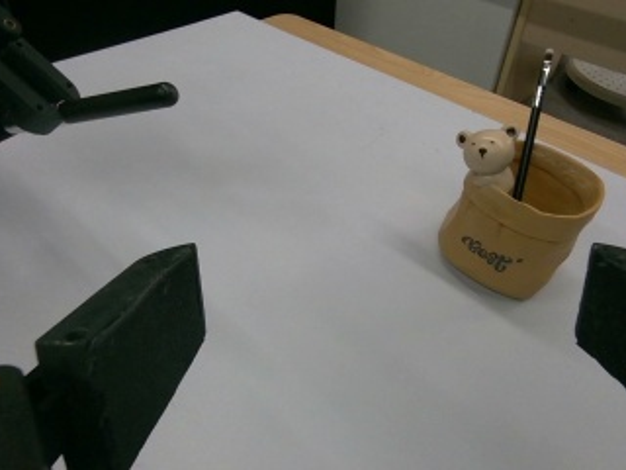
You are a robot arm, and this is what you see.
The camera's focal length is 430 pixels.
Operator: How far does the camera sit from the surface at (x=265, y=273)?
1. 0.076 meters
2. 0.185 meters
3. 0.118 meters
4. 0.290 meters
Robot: 4
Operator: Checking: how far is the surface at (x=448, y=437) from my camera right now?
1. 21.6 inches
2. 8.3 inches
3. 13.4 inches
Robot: 2
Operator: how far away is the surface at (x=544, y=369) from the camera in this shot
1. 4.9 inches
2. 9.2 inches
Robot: 2
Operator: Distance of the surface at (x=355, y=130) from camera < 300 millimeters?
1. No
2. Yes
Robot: 1
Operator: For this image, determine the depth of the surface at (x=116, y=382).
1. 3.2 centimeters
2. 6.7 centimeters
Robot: 2
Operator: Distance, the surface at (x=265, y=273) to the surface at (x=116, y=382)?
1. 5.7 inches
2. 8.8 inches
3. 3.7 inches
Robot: 2
